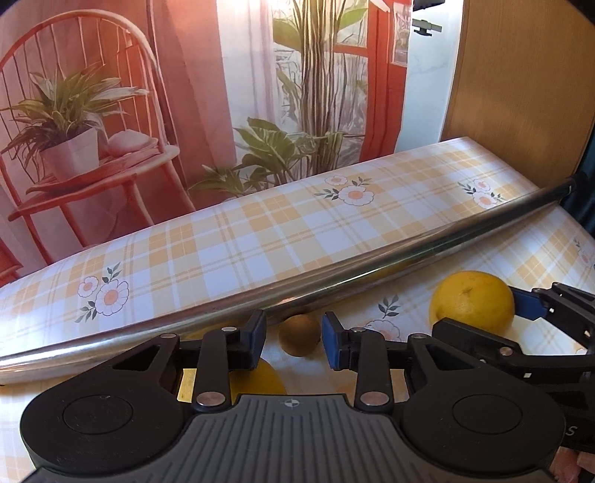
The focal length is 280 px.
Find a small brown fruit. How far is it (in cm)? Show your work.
Location: (299, 335)
Edges: (299, 314), (299, 357)
Size in the image = 357 - 314 = 43 px
True size ≈ 2.9 cm
Distance from the camera = focal length · true size / size in the image = 280 · 2.9 / 43 = 18.9 cm
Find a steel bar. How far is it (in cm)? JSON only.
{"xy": [334, 286], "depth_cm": 19.1}
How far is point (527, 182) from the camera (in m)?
0.33
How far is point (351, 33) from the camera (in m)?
0.40
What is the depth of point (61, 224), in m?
0.48
